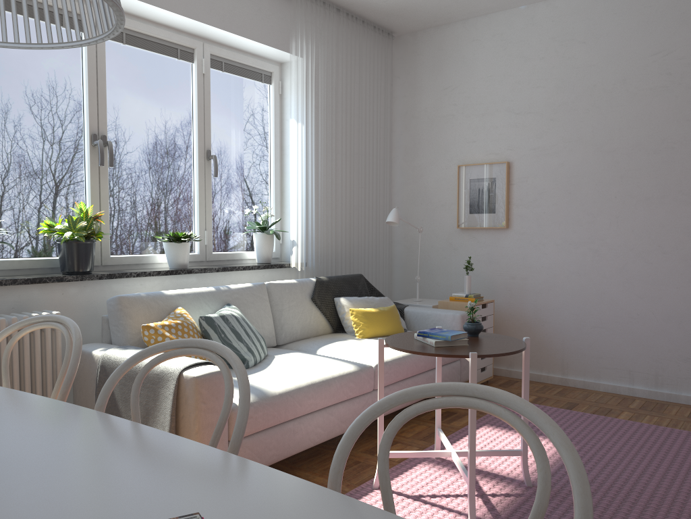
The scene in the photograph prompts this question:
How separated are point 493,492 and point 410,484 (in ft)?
1.21

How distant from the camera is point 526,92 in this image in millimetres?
4639

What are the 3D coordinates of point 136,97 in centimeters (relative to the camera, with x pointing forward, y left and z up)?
(364, 127, 105)

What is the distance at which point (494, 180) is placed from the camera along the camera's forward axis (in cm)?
479

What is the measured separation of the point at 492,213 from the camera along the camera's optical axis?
481 centimetres

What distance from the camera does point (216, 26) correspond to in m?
3.78

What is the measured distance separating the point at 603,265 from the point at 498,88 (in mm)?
1613

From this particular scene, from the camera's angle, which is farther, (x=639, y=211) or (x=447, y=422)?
(x=639, y=211)

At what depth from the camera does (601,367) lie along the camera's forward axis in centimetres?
440

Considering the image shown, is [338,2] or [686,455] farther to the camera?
[338,2]

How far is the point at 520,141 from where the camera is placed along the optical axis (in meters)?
4.69

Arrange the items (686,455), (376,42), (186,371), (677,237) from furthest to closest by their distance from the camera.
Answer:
(376,42)
(677,237)
(686,455)
(186,371)

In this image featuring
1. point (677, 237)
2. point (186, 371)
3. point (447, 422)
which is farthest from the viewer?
point (677, 237)

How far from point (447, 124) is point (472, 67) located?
49cm

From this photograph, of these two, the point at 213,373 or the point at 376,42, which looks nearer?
the point at 213,373

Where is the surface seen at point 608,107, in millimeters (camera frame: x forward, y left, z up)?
(4286, -1883, 1165)

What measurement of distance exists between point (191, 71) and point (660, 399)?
12.8 feet

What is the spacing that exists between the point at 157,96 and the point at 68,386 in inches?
106

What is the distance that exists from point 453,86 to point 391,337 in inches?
118

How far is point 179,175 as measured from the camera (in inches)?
154

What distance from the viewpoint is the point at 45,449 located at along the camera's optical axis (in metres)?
1.05

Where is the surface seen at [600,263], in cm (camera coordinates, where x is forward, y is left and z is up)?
(437, -186, 4)

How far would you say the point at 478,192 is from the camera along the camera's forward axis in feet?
16.0
